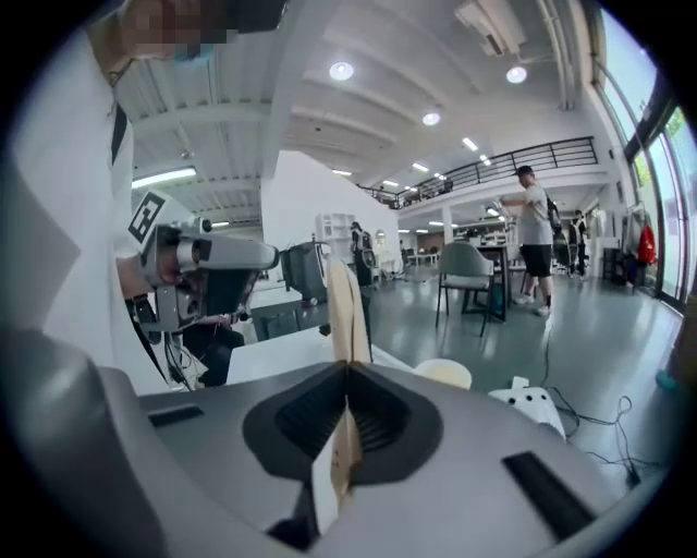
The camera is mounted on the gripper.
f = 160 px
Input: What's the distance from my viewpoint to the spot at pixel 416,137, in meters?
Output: 5.49 m.
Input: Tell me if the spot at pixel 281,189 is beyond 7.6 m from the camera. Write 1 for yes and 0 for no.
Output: 0
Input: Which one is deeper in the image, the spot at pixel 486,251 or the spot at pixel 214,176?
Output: The spot at pixel 214,176.
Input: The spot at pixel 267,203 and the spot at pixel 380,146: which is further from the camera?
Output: The spot at pixel 380,146.
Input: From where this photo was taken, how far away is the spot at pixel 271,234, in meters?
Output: 2.83 m.
